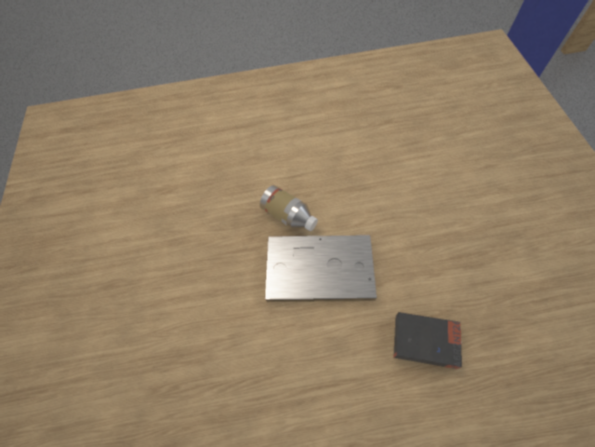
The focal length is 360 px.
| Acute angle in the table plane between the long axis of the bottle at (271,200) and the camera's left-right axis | 36° |
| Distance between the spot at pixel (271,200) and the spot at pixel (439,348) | 43.1 centimeters |
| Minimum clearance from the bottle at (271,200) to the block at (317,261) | 1.1 centimeters |
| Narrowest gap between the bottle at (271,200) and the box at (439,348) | 24.0 centimeters |
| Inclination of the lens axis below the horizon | 61° |
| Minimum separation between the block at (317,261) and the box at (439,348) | 4.6 centimeters |
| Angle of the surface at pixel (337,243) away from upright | 90° |
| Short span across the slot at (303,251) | 2.0 centimeters |
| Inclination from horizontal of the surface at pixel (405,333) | 0° |
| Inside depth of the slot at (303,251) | 0.5 centimeters |
